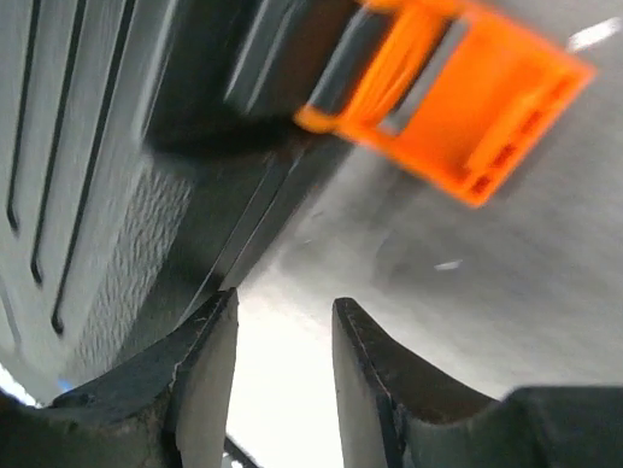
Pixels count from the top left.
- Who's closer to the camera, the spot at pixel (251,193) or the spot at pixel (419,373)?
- The spot at pixel (419,373)
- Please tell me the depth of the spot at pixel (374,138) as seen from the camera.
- 11 centimetres
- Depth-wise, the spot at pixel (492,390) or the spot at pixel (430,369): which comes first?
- The spot at pixel (430,369)
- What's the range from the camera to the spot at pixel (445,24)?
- 11 centimetres
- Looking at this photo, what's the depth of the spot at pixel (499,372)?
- 14 centimetres
